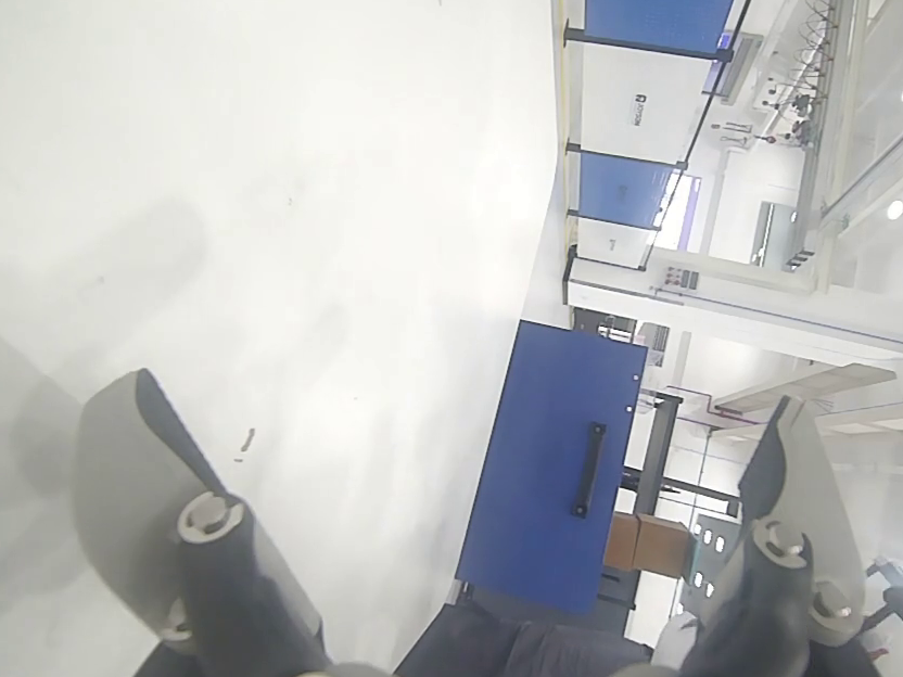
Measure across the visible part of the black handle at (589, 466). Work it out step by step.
Actual size ≈ 14.1 cm
Edge pixels: (578, 517), (599, 422)
Apparent size = √((599 − 578)² + (517 − 422)²) = 97 px
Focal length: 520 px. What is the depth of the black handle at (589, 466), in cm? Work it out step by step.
Depth = focal length × actual size ÷ apparent size = 520 × 14.1 ÷ 97 = 75.6 cm
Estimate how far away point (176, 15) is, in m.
0.107
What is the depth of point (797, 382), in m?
7.020
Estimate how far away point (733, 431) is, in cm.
759.6
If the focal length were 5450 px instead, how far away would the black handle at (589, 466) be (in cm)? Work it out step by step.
Depth = focal length × actual size ÷ apparent size = 5450 × 14.1 ÷ 97 = 792.2 cm
